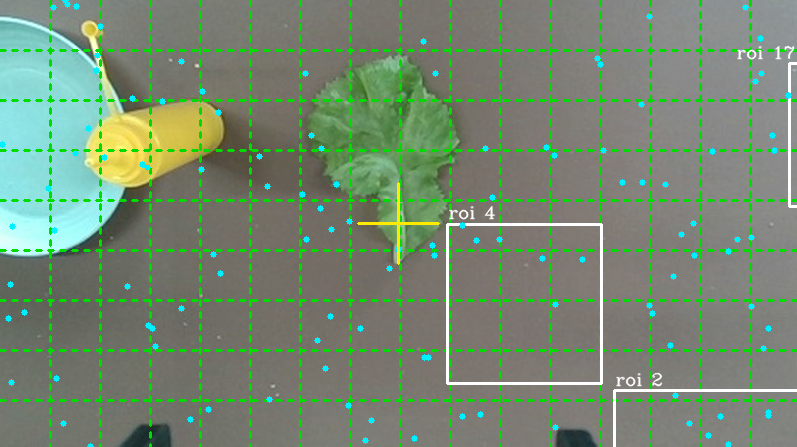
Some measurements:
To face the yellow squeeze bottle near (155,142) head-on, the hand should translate 15.2 cm left and 7.1 cm up.
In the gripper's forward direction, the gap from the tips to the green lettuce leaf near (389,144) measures 38.9 cm.
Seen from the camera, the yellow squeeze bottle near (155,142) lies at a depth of 41.9 cm.
